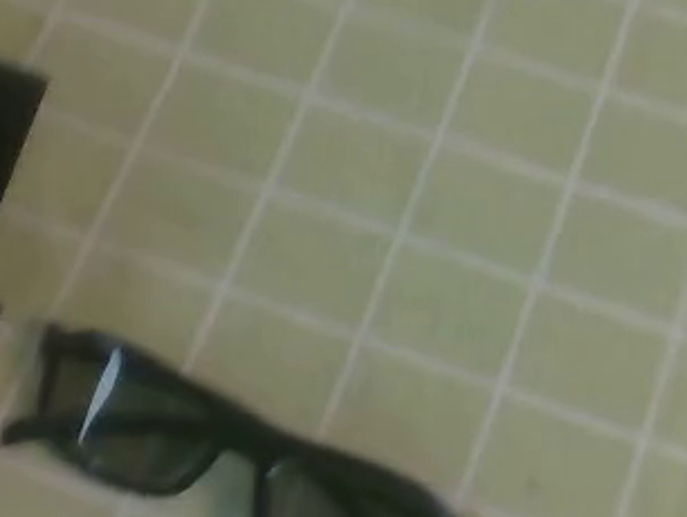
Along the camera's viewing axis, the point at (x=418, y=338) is 18.5in out.
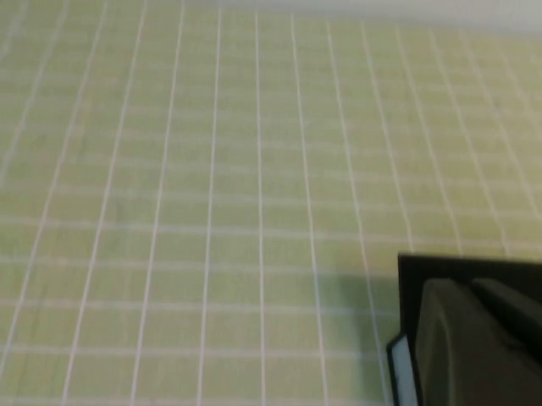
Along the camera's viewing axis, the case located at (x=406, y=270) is 16.4in out.
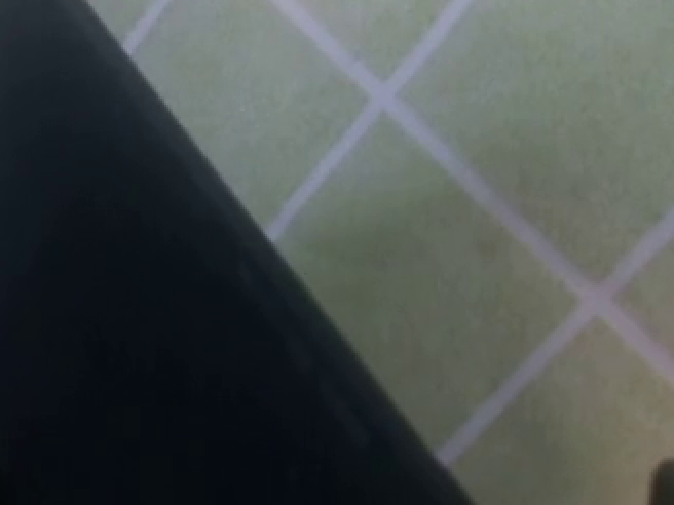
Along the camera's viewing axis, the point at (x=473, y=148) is 8.7in out.
